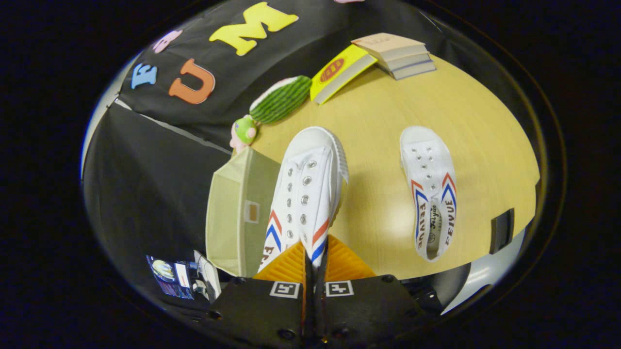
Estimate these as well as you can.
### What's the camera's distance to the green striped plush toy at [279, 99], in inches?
The green striped plush toy at [279, 99] sits about 18.8 in away.

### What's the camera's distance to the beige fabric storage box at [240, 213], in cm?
Roughly 22.6 cm from the viewpoint.

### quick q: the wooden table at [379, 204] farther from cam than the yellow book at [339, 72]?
No.

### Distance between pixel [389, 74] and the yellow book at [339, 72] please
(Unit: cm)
approx 16.3 cm

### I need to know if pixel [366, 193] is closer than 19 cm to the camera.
No.

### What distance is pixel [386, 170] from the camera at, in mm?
Maybe 282 mm.

